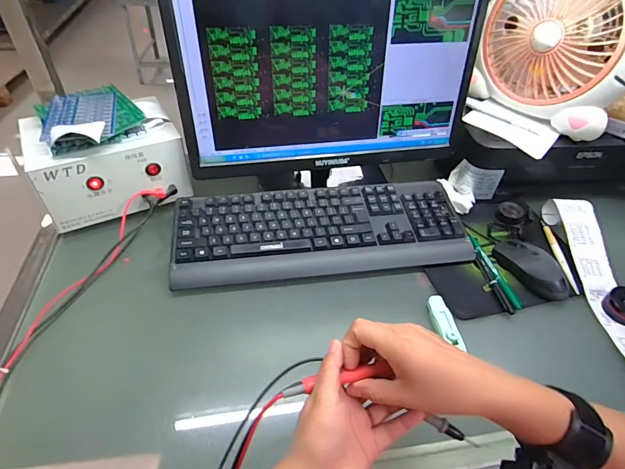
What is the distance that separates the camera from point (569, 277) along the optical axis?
56.4cm

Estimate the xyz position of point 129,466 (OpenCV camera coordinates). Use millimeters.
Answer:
(-180, 228, 385)

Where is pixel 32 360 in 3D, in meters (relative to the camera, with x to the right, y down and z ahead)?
(-0.318, 0.143, 0.444)

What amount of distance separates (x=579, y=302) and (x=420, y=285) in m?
0.21

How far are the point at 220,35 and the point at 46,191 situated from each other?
0.32 m

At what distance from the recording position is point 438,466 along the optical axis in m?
0.39

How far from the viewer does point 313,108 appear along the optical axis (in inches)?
23.01

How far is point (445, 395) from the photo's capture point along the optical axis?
0.31m

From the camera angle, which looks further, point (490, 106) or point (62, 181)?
point (490, 106)

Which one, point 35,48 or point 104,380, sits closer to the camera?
point 104,380

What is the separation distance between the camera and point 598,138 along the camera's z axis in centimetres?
61.2

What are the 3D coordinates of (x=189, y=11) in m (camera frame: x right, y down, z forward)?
(-0.152, -0.277, 0.484)

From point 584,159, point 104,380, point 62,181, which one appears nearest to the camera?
point 104,380

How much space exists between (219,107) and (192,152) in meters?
0.08

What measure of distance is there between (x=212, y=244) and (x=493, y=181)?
46.9 centimetres

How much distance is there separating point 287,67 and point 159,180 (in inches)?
10.24

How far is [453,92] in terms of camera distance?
623 mm

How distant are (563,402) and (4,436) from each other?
525mm

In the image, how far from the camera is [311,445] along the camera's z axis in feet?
0.97

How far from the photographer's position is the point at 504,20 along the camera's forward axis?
63.5cm

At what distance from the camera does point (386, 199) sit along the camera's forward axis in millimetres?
630

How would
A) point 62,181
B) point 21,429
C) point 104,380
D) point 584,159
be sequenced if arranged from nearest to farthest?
point 21,429 < point 104,380 < point 62,181 < point 584,159

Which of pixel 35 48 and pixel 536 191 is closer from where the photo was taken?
pixel 35 48
